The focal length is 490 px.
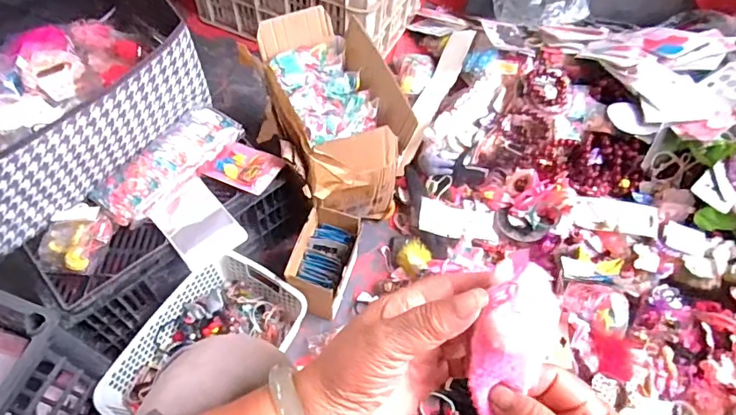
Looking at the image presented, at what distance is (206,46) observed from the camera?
1.221 meters

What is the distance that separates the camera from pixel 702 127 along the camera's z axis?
2.977 ft

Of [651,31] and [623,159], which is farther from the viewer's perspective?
[651,31]

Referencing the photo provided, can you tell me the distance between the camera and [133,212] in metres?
0.686

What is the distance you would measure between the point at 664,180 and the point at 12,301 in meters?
1.100

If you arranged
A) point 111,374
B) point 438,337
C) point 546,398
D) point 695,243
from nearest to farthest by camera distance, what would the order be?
1. point 438,337
2. point 546,398
3. point 111,374
4. point 695,243

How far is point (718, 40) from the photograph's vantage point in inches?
41.56

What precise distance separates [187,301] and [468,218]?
527 millimetres

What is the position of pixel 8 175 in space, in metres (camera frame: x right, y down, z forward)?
(-0.440, -0.039, 0.575)

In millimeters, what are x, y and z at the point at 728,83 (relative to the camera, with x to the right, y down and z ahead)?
(658, -227, 960)

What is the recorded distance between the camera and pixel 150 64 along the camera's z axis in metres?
0.651

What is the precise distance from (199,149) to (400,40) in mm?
710

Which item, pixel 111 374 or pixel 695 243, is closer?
pixel 111 374

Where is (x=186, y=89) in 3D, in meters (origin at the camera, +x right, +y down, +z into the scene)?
(-0.282, -0.183, 0.751)

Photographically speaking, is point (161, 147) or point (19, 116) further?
point (161, 147)

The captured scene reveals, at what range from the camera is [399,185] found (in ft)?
3.272

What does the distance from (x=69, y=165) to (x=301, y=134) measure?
1.063 feet

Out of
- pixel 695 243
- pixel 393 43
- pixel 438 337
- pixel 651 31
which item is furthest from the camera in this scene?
pixel 393 43

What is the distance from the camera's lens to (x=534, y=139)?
97.1 cm

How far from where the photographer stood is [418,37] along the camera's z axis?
49.62 inches

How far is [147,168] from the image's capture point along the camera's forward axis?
70.8 centimetres

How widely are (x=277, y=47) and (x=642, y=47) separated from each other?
75.0 centimetres

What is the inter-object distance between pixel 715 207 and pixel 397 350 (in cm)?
82.3
